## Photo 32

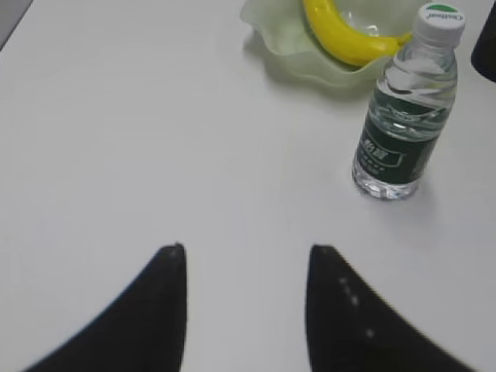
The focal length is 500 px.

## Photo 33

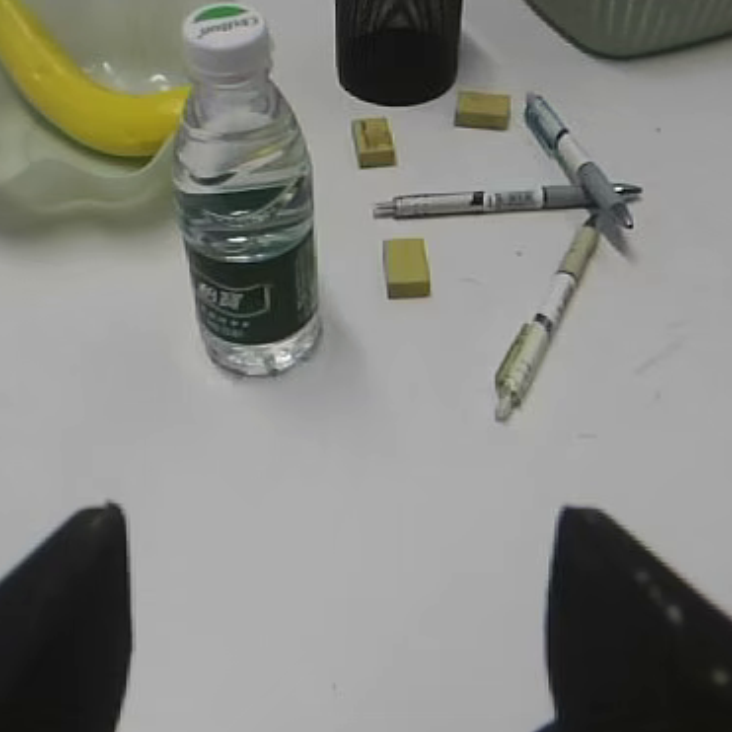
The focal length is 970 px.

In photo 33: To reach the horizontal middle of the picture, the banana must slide right.
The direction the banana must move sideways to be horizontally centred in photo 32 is left.
